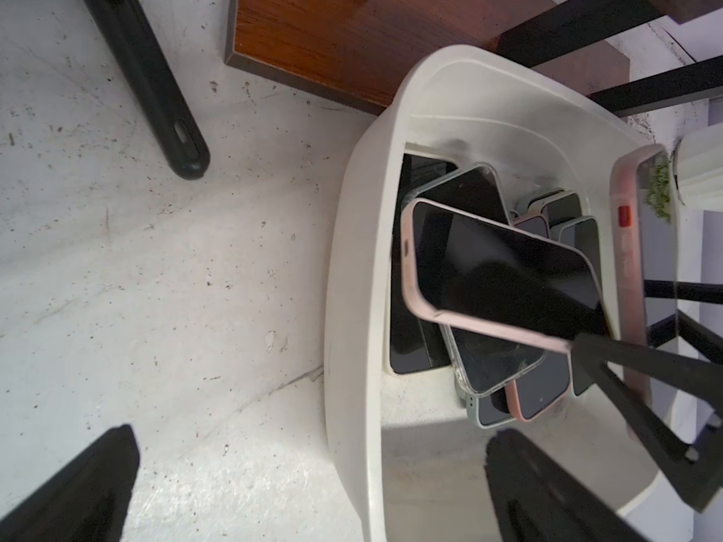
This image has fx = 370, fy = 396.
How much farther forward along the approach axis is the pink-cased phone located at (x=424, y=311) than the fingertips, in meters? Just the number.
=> 0.110
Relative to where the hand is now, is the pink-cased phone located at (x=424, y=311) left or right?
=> right
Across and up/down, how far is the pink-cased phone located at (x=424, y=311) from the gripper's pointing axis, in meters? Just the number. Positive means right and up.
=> (0.062, -0.041)
